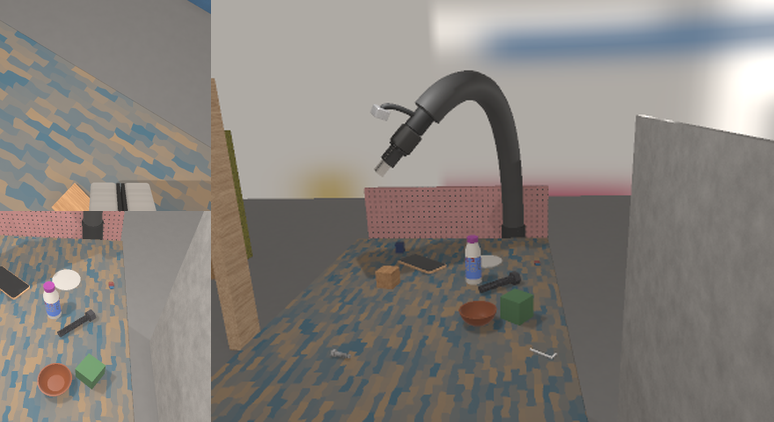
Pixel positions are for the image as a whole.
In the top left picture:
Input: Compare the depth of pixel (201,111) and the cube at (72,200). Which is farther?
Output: Pixel (201,111).
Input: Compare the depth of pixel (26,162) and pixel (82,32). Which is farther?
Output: Pixel (82,32).
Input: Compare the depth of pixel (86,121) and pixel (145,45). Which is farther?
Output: Pixel (145,45).
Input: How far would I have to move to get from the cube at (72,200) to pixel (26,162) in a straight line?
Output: Roughly 11 centimeters.
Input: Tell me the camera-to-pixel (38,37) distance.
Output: Roughly 148 centimeters.
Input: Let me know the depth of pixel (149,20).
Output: Roughly 169 centimeters.
